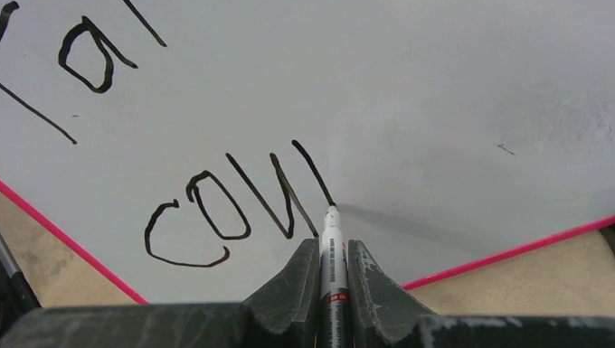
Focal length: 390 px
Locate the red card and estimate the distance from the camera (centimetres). I don't see any red card in this image.
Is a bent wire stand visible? No.
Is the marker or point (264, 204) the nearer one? The marker.
